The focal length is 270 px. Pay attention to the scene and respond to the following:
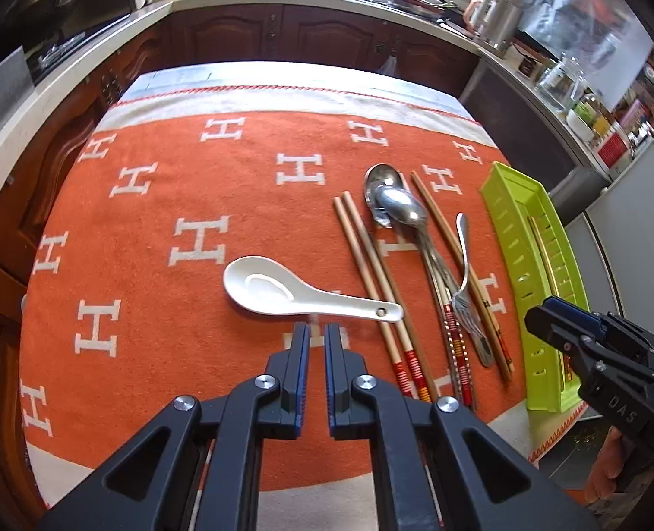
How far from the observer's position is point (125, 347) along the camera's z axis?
147 millimetres

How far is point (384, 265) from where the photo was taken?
0.218m

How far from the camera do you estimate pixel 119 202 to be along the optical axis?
0.637ft

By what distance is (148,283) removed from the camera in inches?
6.79

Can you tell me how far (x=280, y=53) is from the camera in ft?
2.153

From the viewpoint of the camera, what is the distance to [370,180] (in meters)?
0.252

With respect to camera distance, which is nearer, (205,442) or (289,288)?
(205,442)

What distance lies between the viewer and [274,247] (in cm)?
20.8

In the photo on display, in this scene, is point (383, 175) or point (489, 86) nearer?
point (383, 175)

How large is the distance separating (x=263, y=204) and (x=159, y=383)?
17.0cm

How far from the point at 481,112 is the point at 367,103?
2.431ft

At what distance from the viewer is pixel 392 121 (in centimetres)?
33.1

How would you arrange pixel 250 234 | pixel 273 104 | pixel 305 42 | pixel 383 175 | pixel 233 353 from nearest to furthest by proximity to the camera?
pixel 233 353
pixel 250 234
pixel 383 175
pixel 273 104
pixel 305 42

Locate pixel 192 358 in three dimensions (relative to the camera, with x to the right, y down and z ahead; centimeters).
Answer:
(-9.2, 6.5, 15.9)

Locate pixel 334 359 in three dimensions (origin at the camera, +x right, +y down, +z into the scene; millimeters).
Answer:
(3, 34, 94)

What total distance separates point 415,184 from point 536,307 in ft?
0.625

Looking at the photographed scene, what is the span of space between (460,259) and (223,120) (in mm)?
305

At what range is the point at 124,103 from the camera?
0.844 feet

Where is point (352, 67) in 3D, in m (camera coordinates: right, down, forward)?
(0.094, -0.699, 0.744)

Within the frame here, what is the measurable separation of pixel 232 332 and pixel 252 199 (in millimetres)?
118

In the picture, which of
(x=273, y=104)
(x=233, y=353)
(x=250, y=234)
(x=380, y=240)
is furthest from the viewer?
(x=273, y=104)

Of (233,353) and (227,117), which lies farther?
(227,117)

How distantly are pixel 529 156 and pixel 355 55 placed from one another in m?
0.670
